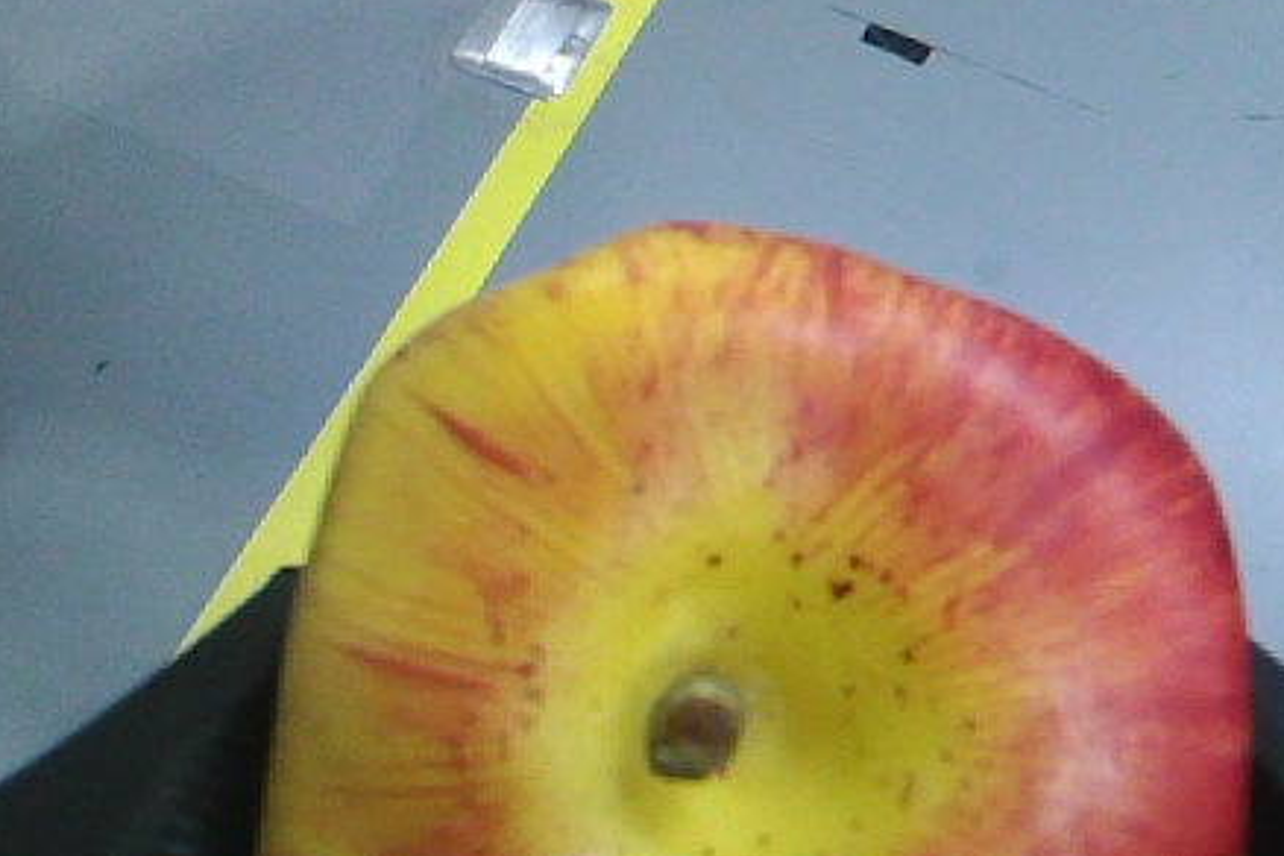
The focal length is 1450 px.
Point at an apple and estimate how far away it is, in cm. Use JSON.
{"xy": [769, 655], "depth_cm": 9.1}
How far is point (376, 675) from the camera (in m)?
0.087
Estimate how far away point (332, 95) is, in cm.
131.5
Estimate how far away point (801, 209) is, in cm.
120.0
